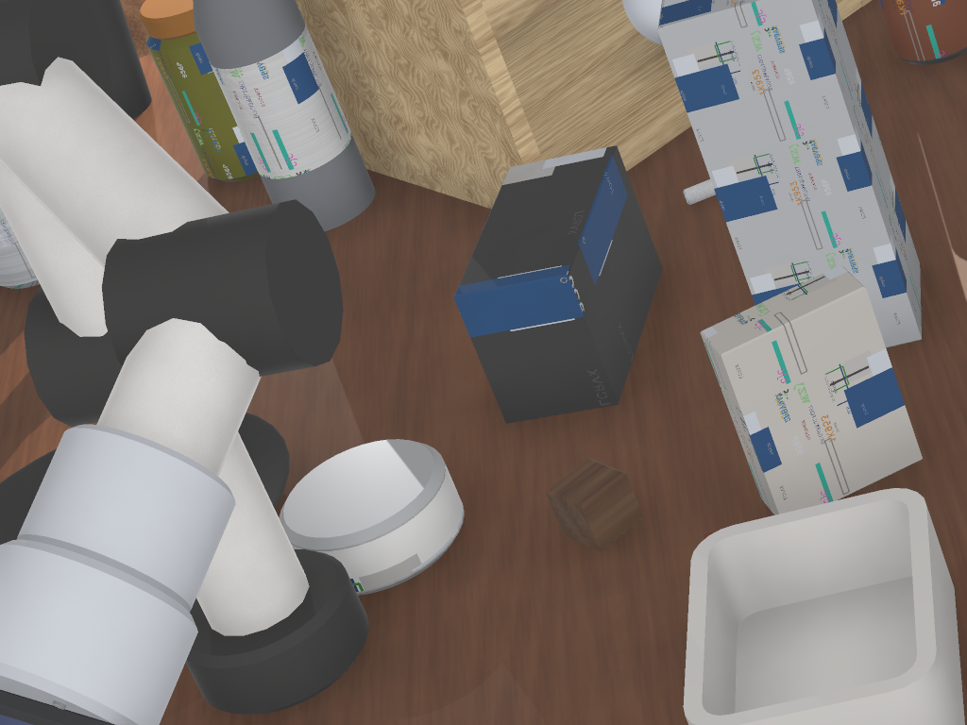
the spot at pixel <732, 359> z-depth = 1.24 m.
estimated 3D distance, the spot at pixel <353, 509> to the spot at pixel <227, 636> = 0.10 m.
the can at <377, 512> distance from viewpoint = 1.35 m.
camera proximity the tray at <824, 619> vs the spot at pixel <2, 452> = The tray at <824, 619>.
